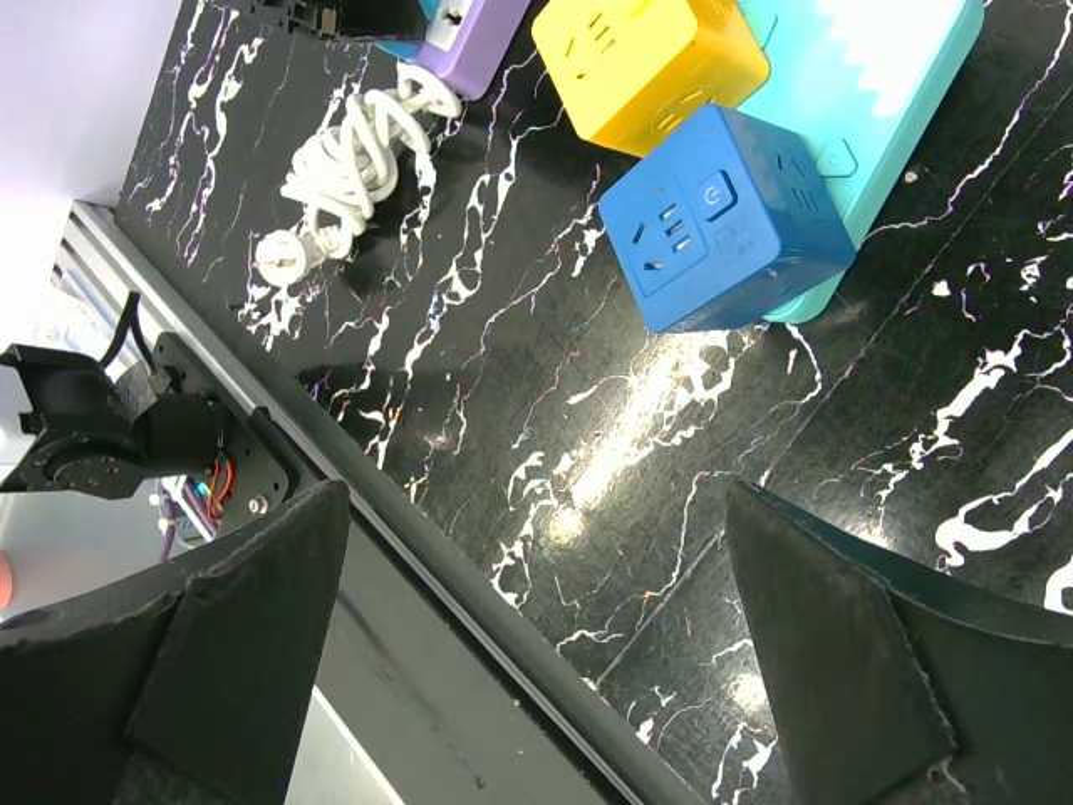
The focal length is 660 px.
Edge to edge, the blue plug located at [725, 225] spans 78 millimeters.
Given the purple power strip and the blue plug located at [725, 225], the farther one from the lens is the purple power strip.
